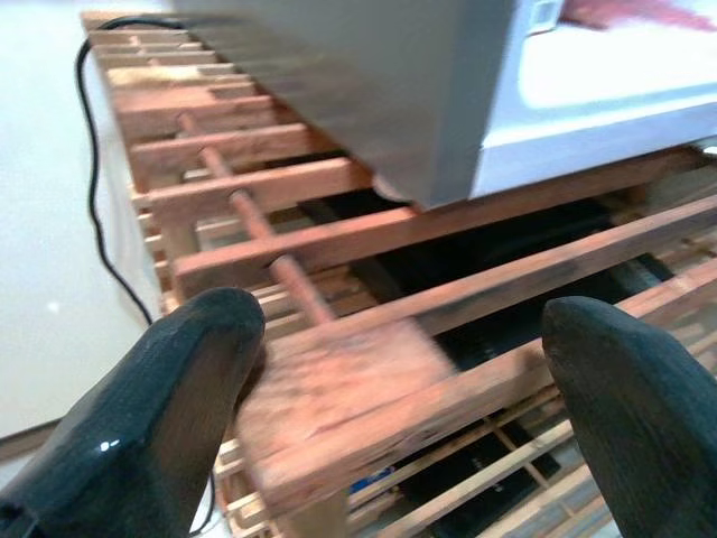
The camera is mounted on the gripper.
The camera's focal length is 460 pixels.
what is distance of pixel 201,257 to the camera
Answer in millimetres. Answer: 140 mm
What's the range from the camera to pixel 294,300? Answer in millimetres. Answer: 130 mm
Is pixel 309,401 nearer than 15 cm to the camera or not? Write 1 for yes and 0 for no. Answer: 1
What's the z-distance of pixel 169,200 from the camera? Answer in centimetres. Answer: 17.1 cm
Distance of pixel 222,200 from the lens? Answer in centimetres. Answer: 18.2 cm
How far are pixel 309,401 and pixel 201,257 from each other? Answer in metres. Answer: 0.065 m
